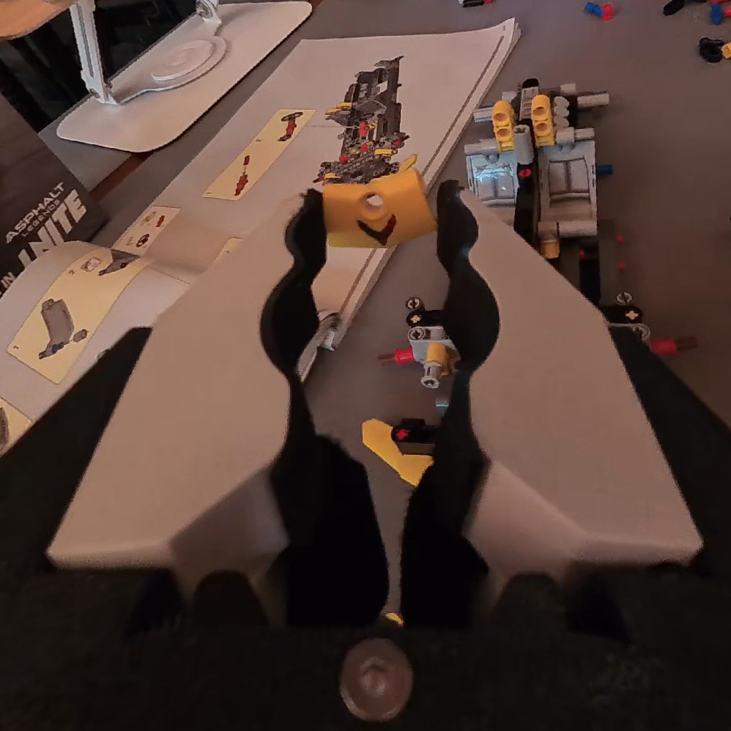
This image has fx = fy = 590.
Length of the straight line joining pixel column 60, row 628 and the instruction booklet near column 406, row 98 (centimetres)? around 37.1 cm
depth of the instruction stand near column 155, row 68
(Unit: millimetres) around 510 mm
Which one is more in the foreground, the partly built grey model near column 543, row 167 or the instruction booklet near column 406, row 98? the partly built grey model
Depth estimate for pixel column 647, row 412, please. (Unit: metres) around 0.081 m
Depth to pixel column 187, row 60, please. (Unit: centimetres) around 49.7 cm
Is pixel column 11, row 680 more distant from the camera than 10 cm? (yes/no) no
